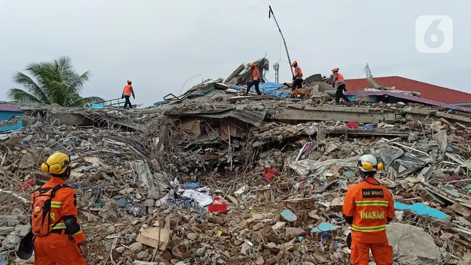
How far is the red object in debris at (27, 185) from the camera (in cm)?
550.2
